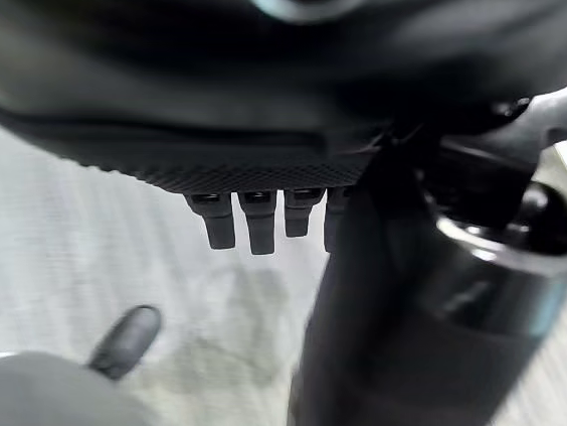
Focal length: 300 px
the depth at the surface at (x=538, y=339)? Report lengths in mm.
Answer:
The z-distance from the camera to the surface at (x=538, y=339) is 53 millimetres.
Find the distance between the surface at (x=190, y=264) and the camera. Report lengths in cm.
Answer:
Along the camera's viewing axis, the surface at (x=190, y=264) is 59.9 centimetres out.
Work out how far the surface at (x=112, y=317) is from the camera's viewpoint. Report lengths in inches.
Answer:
The surface at (x=112, y=317) has a depth from the camera of 22.1 inches.
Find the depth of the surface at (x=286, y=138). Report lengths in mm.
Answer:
From where the picture was taken, the surface at (x=286, y=138) is about 63 millimetres away.
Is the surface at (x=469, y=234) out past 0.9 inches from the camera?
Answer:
Yes
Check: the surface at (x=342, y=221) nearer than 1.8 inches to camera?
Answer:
No
